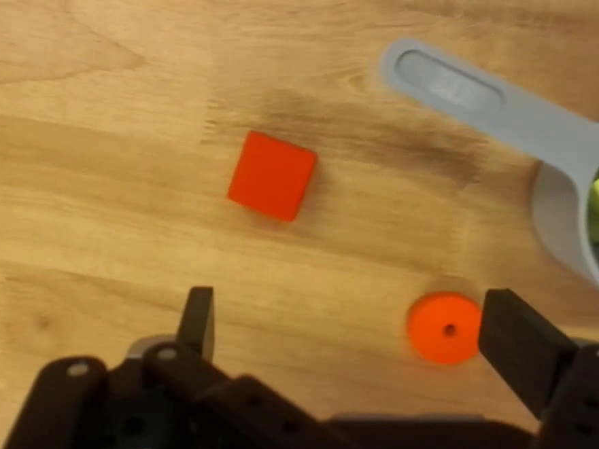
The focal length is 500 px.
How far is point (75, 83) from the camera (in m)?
0.248
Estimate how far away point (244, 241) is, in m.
0.257
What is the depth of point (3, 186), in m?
0.262
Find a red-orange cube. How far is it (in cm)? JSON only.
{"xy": [276, 164], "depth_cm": 21.9}
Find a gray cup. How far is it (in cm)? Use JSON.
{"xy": [566, 140], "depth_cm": 17.9}
